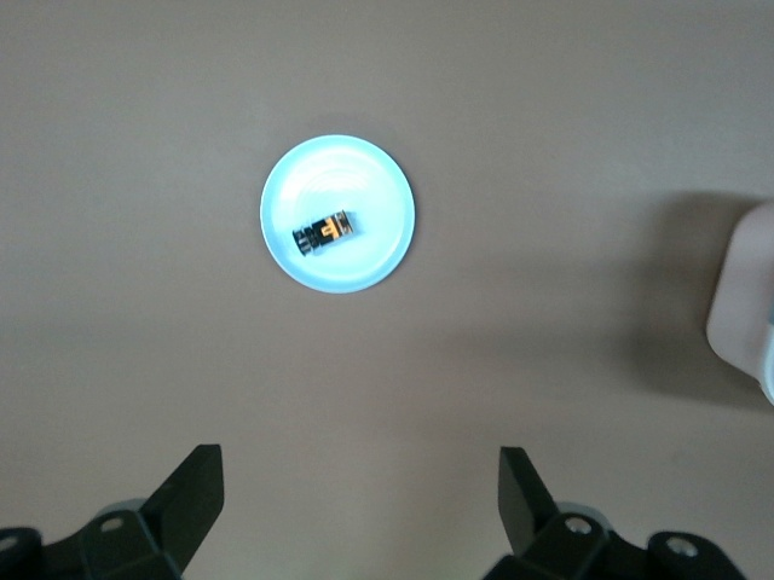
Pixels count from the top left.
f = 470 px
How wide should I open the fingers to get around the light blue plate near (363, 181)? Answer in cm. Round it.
19 cm

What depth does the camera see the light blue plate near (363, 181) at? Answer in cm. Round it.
56 cm

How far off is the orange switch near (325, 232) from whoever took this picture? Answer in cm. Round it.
54 cm

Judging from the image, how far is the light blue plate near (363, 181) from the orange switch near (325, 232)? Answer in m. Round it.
0.08 m

